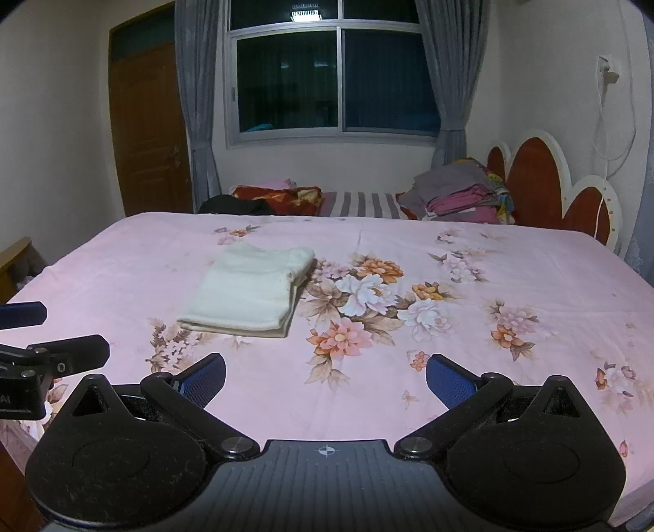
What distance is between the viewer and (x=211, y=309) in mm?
464

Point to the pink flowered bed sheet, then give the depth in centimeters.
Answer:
(511, 270), 61.2 centimeters

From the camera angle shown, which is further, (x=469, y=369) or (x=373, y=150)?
(x=373, y=150)

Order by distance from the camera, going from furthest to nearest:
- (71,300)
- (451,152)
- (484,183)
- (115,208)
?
1. (115,208)
2. (451,152)
3. (484,183)
4. (71,300)

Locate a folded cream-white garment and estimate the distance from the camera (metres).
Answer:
[250,291], 0.498 metres

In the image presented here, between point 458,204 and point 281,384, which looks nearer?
point 281,384

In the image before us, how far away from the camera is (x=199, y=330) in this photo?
44.8 cm

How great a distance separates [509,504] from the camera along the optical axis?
34 mm

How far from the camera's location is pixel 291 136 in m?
2.068

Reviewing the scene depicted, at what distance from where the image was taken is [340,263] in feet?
2.134

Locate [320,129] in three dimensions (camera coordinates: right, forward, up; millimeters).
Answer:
(-53, 2032, 1123)

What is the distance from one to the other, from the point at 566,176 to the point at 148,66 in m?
2.953

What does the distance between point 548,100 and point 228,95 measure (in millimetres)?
2152

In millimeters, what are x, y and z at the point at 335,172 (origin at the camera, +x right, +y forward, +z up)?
(58, 2154, 815)

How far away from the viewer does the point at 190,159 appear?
2112mm

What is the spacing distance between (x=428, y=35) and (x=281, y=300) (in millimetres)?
2159

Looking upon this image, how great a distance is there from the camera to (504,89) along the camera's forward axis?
61.76 inches

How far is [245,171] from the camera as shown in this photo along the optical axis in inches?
86.18

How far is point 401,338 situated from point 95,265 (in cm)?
75.6
